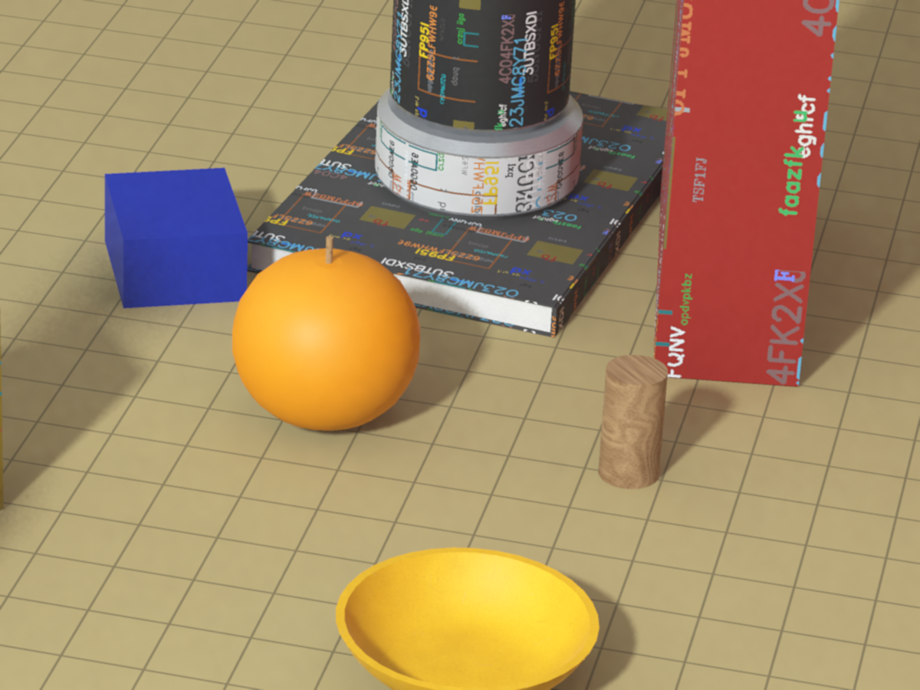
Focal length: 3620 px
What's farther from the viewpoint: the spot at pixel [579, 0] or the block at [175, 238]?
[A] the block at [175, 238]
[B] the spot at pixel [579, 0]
B
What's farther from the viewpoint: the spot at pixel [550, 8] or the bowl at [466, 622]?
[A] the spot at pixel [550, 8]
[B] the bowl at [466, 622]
A
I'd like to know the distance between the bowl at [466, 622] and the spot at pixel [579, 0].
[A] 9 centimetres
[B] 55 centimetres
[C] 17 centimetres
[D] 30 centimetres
B
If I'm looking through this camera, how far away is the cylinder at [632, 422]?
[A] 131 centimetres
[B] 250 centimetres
A
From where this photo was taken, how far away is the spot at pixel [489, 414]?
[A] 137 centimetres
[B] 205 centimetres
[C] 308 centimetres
A
